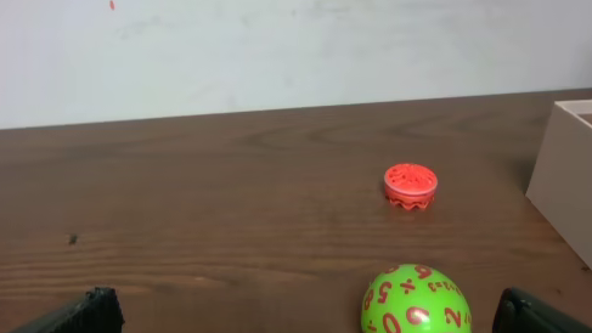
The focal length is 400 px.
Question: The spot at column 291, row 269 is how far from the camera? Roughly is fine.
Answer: 33 centimeters

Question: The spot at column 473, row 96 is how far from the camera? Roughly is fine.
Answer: 61 centimeters

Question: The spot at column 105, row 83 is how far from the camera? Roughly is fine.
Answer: 57 centimeters

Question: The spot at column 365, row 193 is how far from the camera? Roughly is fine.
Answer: 41 centimeters

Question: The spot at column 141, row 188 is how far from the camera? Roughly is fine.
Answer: 44 centimeters

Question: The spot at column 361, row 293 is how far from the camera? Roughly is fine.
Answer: 30 centimeters

